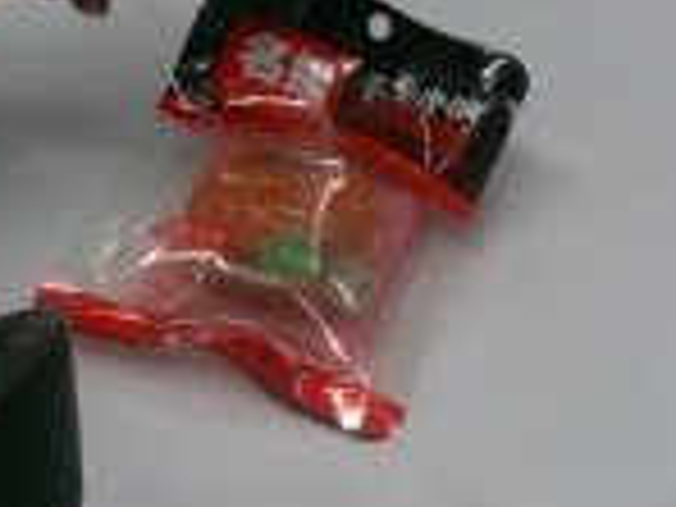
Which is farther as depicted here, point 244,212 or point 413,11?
point 413,11

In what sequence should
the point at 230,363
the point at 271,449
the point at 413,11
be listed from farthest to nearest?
1. the point at 413,11
2. the point at 230,363
3. the point at 271,449

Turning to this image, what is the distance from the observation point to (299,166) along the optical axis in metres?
0.338

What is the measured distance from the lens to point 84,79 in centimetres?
43.3

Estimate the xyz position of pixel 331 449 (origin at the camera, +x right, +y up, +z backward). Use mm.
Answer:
(-2, -56, -278)

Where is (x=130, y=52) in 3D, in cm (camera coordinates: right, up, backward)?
(-9.3, 8.9, -45.2)

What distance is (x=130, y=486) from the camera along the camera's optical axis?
0.878 feet

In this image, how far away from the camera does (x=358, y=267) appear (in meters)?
0.313

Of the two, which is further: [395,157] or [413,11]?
[413,11]

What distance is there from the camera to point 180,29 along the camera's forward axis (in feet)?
1.543

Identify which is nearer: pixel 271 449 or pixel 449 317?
pixel 271 449

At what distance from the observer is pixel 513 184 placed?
376 mm

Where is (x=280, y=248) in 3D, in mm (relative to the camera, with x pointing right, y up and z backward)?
(-18, 1, -309)

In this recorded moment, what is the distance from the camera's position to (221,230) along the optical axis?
0.319 m

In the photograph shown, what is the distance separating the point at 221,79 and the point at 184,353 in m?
0.101

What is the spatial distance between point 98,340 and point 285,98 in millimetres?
104

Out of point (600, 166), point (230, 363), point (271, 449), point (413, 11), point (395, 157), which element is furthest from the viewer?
point (413, 11)

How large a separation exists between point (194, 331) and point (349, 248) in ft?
0.186

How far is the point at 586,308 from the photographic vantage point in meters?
0.323

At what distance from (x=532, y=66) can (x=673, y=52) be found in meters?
0.068

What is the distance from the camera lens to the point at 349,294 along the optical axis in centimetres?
30.4

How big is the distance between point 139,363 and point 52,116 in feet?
0.494

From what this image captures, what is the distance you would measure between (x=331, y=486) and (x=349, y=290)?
6.5 centimetres
